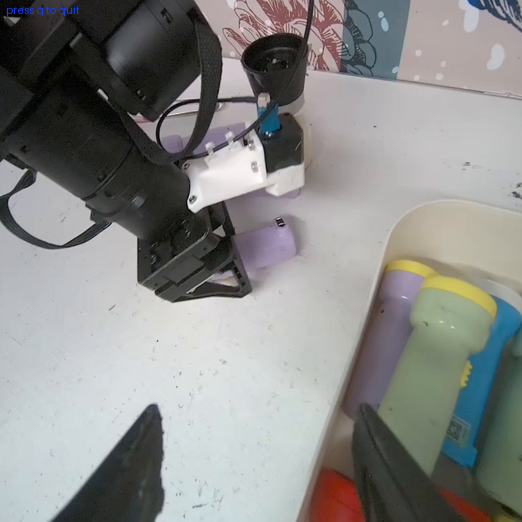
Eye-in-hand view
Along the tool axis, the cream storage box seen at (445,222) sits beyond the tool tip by 170 mm.
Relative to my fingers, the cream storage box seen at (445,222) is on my right.
